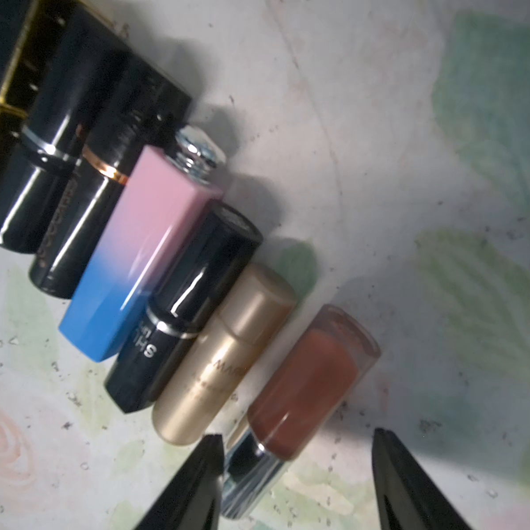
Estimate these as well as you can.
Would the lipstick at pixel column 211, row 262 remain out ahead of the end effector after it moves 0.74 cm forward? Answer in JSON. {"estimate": true}
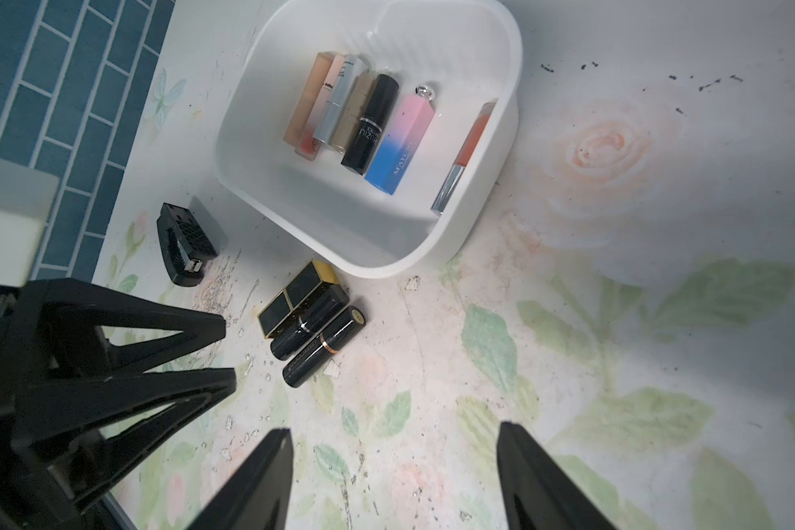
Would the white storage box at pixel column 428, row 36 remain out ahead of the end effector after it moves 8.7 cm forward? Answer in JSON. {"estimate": true}
